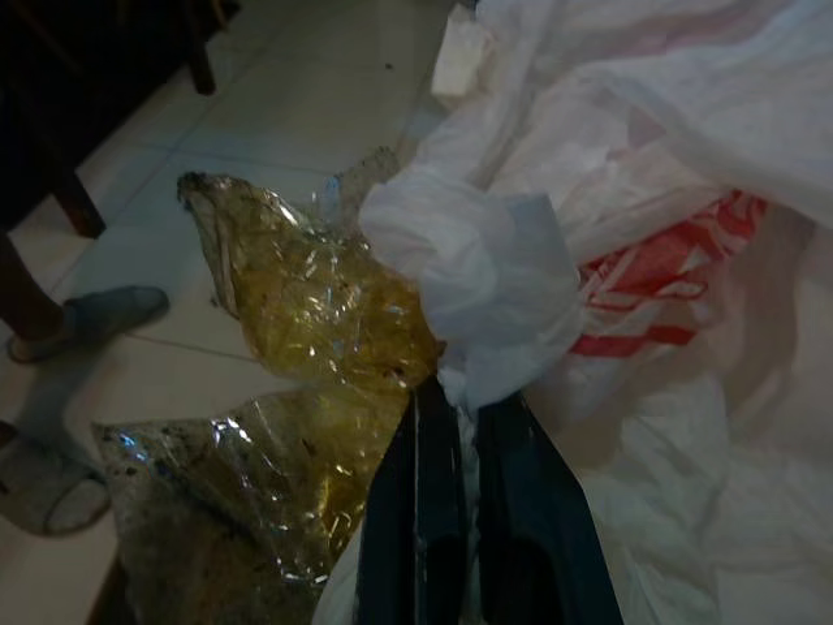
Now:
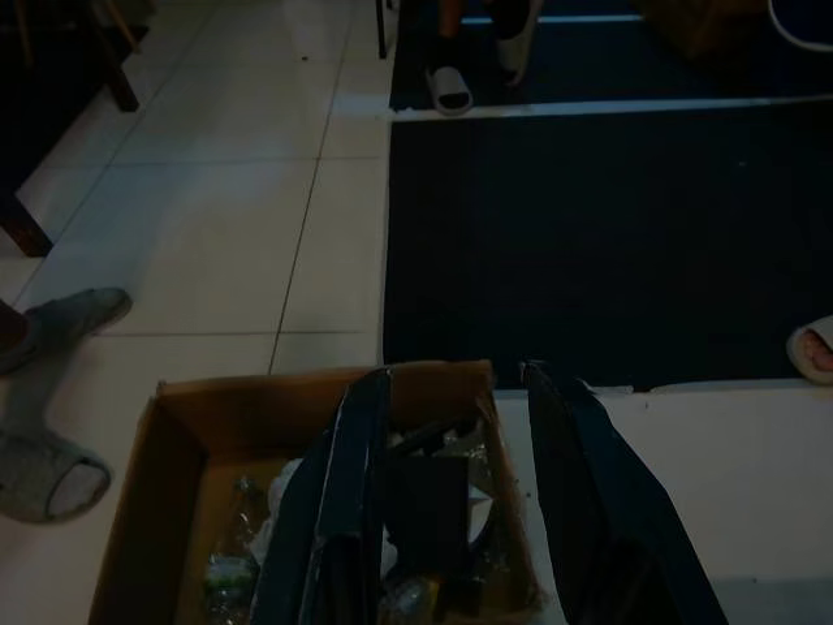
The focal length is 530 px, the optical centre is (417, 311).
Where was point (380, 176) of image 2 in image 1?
hidden
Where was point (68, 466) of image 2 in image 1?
[75, 481]
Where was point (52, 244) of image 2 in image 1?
[105, 226]
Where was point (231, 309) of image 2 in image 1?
hidden
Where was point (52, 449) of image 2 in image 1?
[63, 459]
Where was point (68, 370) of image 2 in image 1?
[95, 368]
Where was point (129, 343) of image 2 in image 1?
[159, 351]
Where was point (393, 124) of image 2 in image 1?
hidden
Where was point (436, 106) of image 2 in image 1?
hidden
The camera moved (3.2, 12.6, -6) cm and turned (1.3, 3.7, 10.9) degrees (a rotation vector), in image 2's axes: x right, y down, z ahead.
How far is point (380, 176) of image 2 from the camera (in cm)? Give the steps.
In image 1: hidden, so can't triangulate
Depth: about 126.0 cm
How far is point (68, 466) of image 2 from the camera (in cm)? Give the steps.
In image 1: (75, 481)
Lens distortion: small
Corrected for the turn = (75, 481) rotated by (-1.3, -3.7, -10.9) degrees = (63, 571)
Disparity in y = 571 - 466 = 105 px
Pixels from centre = 571 - 311 = 260 px
Depth = (focal length * move down - pixels from centre * move ahead) / disparity = (530 * 12.6 - 260 * (-6)) / 105 = (6678 - (-1560)) / 105 = 8238 / 105 = 78.5 cm
